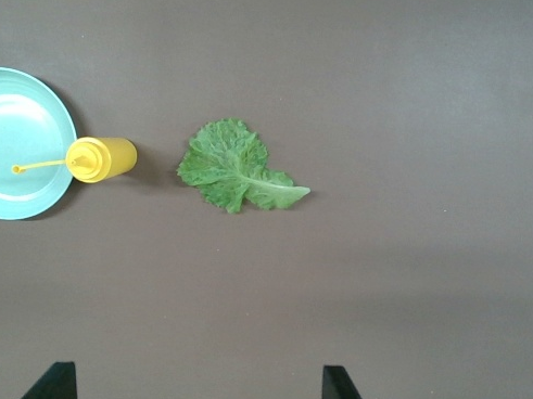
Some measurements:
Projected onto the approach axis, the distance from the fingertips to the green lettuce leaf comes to 41.1cm.
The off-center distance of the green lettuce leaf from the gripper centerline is 0.6cm right.
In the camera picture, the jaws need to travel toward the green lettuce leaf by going up.
